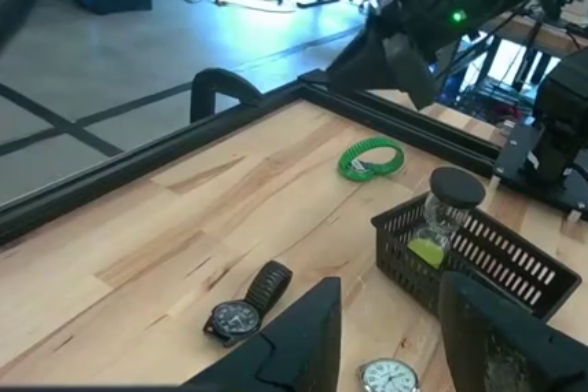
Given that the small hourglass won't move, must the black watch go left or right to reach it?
right
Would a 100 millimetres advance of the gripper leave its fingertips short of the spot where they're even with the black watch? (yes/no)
Yes.
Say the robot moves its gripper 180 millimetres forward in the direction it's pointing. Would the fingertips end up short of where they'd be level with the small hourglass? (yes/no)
Yes.
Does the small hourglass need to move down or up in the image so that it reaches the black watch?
down
